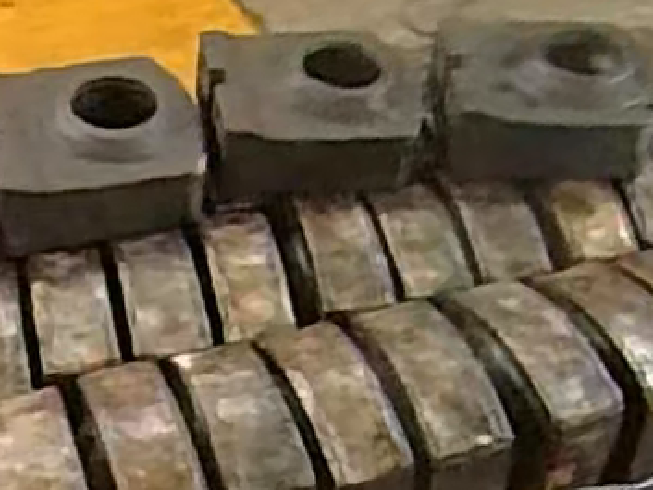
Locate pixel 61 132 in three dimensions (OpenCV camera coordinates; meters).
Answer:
(-0.228, -0.098, 1.056)

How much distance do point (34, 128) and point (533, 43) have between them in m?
0.448

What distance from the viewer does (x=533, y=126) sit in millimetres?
1101

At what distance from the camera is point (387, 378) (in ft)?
3.089

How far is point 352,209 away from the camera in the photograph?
41.92 inches

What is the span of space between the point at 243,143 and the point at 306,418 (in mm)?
273

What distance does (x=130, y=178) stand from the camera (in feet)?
3.378

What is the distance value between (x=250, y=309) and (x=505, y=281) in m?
0.214

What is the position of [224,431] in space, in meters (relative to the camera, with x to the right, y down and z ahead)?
(-0.073, 0.135, 0.882)

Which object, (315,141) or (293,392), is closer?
(293,392)

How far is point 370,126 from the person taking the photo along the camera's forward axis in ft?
3.593

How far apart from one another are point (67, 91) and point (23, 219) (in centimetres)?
13.9

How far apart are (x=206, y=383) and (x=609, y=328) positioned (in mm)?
319

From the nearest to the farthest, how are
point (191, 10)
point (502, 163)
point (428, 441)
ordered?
point (428, 441)
point (502, 163)
point (191, 10)

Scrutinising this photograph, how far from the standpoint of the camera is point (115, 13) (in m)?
1.738

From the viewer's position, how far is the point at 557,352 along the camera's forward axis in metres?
0.955

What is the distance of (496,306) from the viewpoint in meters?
1.007

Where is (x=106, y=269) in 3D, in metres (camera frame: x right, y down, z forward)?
(-0.186, 0.020, 1.035)

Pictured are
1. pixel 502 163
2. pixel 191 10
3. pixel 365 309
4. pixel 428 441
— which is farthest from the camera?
pixel 191 10

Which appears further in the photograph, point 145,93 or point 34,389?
point 145,93

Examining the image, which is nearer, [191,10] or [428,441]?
[428,441]

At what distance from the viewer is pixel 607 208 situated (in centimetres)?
110.2

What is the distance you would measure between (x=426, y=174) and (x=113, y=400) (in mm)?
369
